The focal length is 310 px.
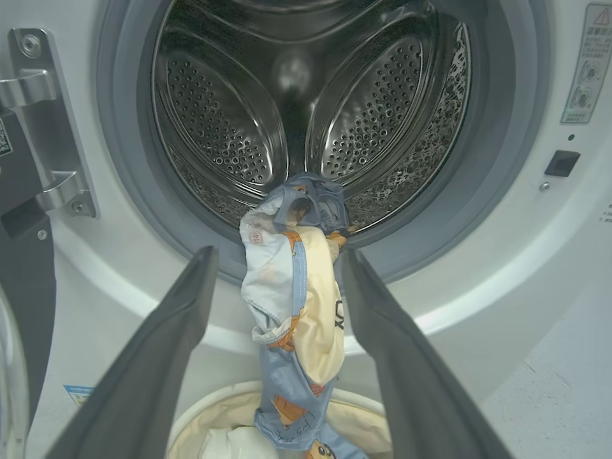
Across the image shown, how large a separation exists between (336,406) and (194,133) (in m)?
0.51

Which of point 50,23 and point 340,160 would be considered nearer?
point 50,23

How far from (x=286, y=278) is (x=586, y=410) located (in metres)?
0.71

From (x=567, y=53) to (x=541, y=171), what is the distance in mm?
93

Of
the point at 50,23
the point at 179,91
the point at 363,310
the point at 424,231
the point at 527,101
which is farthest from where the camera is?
the point at 179,91

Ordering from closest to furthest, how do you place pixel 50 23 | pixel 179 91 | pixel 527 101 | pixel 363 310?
pixel 363 310 < pixel 50 23 < pixel 527 101 < pixel 179 91

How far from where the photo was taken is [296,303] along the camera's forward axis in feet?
0.97

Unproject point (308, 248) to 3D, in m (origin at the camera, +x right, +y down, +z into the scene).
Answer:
(0.002, 0.019, 0.322)

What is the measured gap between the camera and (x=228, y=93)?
54.2 cm

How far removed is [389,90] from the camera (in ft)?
1.83

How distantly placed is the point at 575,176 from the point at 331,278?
230 millimetres

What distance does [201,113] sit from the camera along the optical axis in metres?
0.56

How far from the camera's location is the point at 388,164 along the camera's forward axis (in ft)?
1.98

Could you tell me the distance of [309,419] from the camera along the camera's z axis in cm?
31.5

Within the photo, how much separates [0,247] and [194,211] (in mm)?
159

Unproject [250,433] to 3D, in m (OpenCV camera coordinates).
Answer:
(-0.065, 0.236, 0.361)

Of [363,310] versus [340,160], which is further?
[340,160]

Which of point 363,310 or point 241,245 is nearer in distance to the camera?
point 363,310

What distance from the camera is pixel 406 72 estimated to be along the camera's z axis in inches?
21.44

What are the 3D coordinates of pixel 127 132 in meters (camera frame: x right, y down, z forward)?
(-0.132, -0.072, 0.222)

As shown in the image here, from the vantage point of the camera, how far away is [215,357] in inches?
14.07

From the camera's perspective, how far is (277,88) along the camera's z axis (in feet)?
1.77

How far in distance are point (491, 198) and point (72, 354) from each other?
0.47 m
